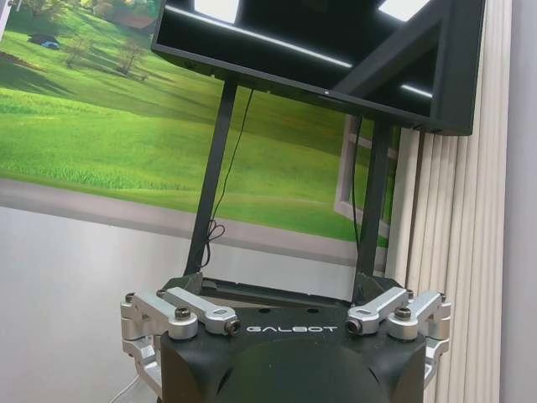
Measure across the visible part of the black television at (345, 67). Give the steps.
Real span ≈ 89.2 cm
Opposite edges: (185, 67), (477, 67)
Span in pixels = 477 − 185 = 292 px
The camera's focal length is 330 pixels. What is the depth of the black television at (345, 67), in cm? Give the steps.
Depth = focal length × real span ÷ span in pixels = 330 × 89.2 ÷ 292 = 100.8 cm
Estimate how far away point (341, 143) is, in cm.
117.7
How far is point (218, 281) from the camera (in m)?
1.003
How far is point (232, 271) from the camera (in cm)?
106.8
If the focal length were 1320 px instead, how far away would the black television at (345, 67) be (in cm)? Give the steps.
Depth = focal length × real span ÷ span in pixels = 1320 × 89.2 ÷ 292 = 403.2 cm
